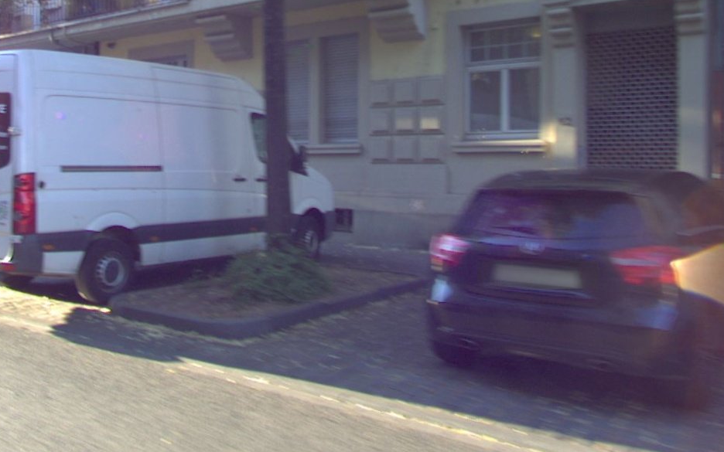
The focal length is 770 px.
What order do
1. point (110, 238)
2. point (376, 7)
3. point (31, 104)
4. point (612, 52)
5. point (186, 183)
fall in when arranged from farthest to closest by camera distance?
1. point (376, 7)
2. point (612, 52)
3. point (186, 183)
4. point (110, 238)
5. point (31, 104)

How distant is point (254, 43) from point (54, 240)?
822 centimetres

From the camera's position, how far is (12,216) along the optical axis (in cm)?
690

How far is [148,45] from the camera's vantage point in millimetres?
16117

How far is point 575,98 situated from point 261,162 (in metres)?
4.67

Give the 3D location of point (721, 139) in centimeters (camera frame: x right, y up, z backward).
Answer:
(447, 111, -1069)

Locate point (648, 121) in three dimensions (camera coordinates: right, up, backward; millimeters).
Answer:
(4657, 1723, -13726)

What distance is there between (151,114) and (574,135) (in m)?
6.21

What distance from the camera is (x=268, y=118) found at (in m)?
8.35

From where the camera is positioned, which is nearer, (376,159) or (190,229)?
(190,229)

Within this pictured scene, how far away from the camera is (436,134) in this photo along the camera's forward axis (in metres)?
12.8

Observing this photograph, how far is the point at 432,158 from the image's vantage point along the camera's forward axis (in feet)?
41.8

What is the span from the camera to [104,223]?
7691 millimetres

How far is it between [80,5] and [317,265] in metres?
11.3

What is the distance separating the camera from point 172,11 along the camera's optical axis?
14386mm

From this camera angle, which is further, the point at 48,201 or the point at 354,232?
the point at 354,232

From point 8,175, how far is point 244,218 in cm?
337

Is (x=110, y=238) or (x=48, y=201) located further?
(x=110, y=238)

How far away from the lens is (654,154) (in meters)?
13.8

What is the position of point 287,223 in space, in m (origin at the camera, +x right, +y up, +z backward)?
(-0.82, 0.02, -8.43)

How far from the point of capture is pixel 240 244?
9643mm

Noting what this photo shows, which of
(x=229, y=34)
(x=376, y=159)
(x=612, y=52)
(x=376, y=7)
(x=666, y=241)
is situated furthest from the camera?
(x=229, y=34)

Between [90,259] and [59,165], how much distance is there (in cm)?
101
